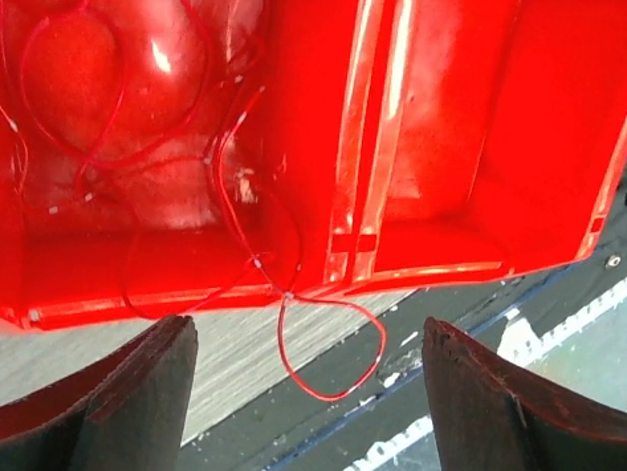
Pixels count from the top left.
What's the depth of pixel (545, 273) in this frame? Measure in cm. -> about 34.5 centimetres
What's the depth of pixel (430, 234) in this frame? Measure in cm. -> about 27.2 centimetres
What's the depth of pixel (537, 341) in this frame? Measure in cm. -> about 37.3 centimetres
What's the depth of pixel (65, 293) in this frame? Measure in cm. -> about 19.3 centimetres
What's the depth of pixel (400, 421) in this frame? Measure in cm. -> about 35.9 centimetres
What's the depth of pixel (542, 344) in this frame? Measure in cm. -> about 37.8 centimetres
